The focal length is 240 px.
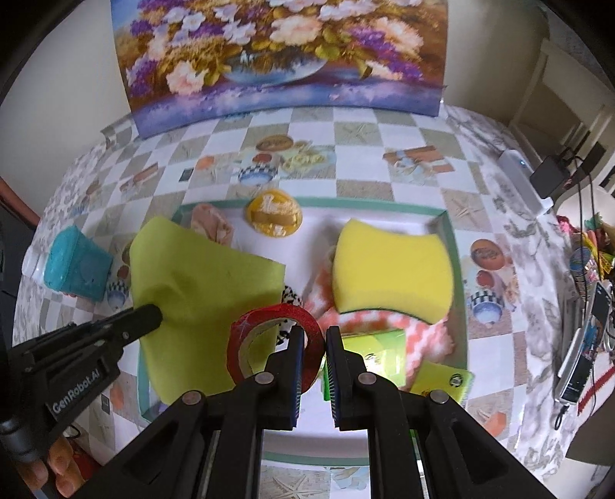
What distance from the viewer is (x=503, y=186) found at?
0.250m

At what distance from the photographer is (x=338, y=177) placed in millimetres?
261

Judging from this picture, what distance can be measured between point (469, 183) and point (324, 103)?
25.7 centimetres

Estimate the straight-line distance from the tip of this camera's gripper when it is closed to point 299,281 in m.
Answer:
0.092

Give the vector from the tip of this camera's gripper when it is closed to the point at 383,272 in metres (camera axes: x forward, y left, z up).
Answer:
(0.036, -0.051, 0.035)

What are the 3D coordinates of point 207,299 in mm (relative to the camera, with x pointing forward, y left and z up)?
(146, 69, -20)

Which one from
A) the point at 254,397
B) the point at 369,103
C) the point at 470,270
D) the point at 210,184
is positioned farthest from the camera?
the point at 369,103

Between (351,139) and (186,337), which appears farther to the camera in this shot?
(351,139)

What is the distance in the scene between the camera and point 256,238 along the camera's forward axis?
0.772 ft

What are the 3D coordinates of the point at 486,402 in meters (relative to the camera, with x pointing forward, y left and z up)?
(0.160, -0.176, -0.133)

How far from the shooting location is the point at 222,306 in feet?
0.479

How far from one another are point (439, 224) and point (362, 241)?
0.347ft

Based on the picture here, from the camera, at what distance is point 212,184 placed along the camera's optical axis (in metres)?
0.273

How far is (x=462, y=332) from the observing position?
0.168 meters

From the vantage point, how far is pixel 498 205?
23.8cm

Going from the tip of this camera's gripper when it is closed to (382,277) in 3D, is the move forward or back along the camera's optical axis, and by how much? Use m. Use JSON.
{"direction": "forward", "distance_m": 0.034}

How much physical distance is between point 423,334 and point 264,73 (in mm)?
418

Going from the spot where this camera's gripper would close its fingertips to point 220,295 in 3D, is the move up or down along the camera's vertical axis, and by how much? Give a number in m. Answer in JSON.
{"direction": "up", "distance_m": 0.020}

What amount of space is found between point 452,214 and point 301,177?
185 mm

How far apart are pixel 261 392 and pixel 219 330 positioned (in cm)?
8.8

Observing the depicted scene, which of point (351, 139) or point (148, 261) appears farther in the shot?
point (351, 139)

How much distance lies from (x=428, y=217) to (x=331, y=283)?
0.425 feet

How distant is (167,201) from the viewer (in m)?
0.273

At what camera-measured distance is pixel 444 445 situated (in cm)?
4.4

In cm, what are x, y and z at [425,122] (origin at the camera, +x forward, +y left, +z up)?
(29.7, -18.6, 24.2)

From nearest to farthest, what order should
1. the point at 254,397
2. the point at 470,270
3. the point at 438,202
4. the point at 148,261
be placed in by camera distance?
the point at 254,397 < the point at 148,261 < the point at 470,270 < the point at 438,202

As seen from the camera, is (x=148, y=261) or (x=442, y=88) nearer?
(x=148, y=261)
